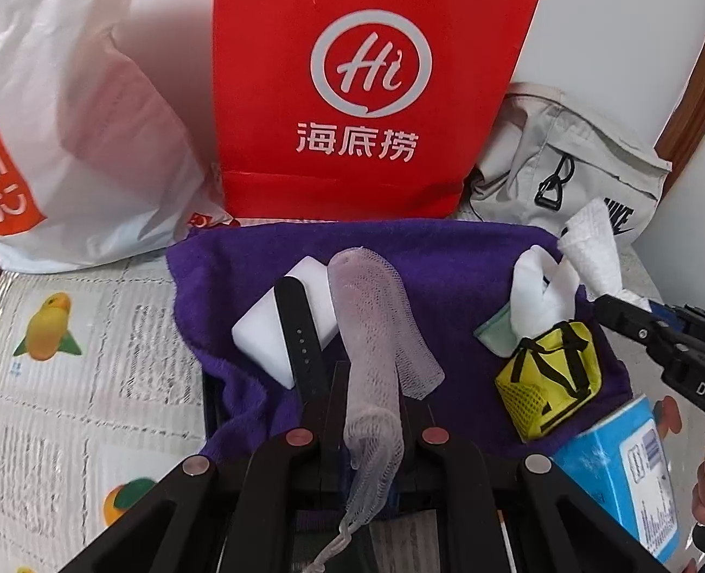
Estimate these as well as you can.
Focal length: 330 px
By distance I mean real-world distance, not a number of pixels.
distance from pixel <468, 377> to pixel <411, 257>:
11.7cm
the purple towel located at <456, 279> z distance from camera:
29.4cm
camera range to the red paper bag located at <369, 88>:
21.0cm
the black strap located at <301, 339> ↔ the purple towel located at <456, 279> distance:
16.3cm
Euclidean distance pixel <276, 381> to the red paper bag located at <369, 88>:
21.4cm
pixel <298, 487> z-depth:
6.5cm
the black strap located at <301, 339> depth:
19.7cm
